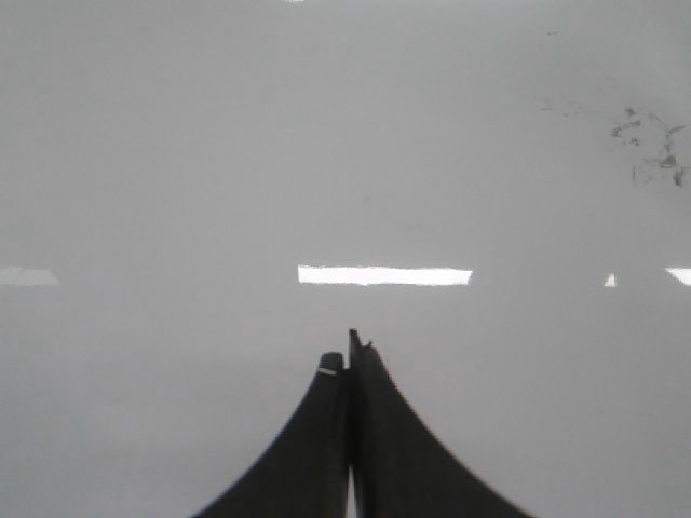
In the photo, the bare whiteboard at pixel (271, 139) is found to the left of the gripper.
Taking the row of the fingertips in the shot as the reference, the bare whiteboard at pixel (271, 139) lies above it.
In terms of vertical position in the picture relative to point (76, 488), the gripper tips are further up.
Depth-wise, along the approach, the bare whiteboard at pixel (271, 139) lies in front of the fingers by 0.28 m.
